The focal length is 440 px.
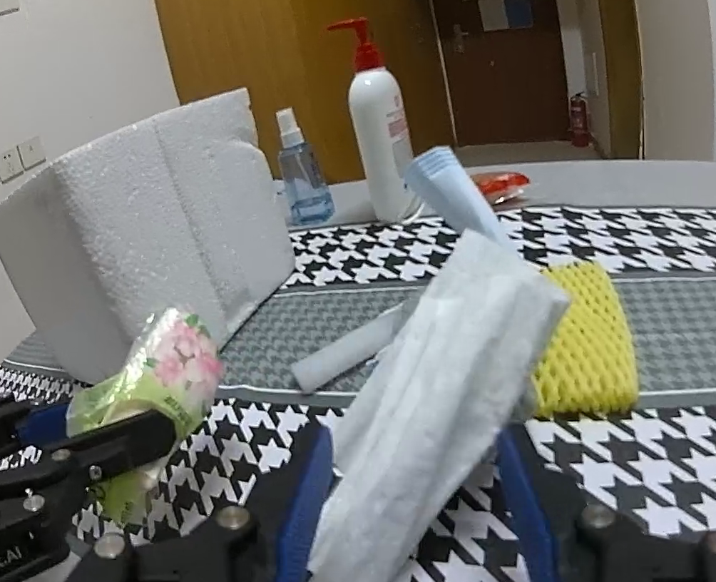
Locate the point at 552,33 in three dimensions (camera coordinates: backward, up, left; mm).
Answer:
(-2915, 2184, -1523)

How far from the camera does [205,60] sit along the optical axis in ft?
4.680

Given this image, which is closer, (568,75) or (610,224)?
(610,224)

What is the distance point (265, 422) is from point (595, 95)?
3.320 m

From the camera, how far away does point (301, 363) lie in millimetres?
238

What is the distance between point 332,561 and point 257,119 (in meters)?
1.600

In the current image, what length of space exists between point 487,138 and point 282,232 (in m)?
3.715

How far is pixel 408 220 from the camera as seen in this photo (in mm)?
408

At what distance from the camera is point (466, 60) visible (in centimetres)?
331.1

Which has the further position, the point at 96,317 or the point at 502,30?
the point at 502,30

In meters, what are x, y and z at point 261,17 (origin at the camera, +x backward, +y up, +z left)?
(-1.281, 0.948, 0.363)

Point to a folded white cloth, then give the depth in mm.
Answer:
[448, 399], 123 mm

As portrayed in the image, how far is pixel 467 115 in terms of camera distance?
3567 millimetres

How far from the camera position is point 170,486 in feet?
0.635

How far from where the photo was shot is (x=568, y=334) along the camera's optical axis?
197mm

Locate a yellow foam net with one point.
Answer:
[585,349]

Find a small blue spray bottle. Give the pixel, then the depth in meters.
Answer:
[302,177], 0.460 meters

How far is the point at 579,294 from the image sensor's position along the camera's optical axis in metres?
0.221

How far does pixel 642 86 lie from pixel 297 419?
2103 mm

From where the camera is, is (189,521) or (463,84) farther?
(463,84)
